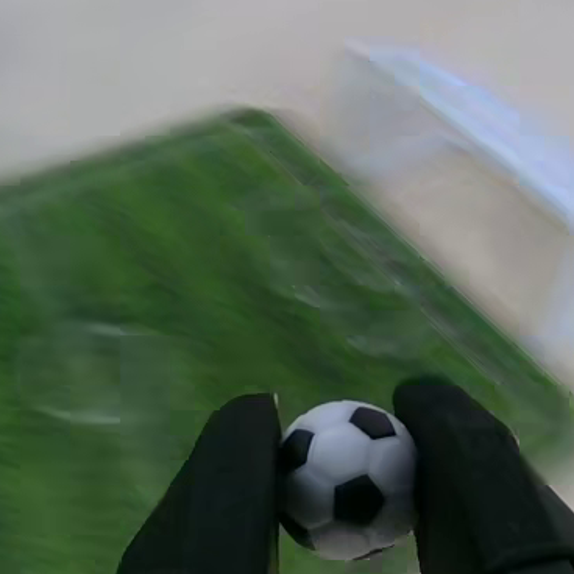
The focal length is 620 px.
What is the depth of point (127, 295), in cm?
21.0
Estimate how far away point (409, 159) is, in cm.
26.5
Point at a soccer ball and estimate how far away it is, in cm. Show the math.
Location: (348, 454)
Edge pixels: (347, 401), (347, 559)
Apparent size = 559 − 401 = 158 px
Real size ≈ 2.2 cm
Distance = focal length × real size ÷ apparent size = 620 × 2.2 ÷ 158 = 8.6 cm
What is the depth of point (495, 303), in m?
0.217
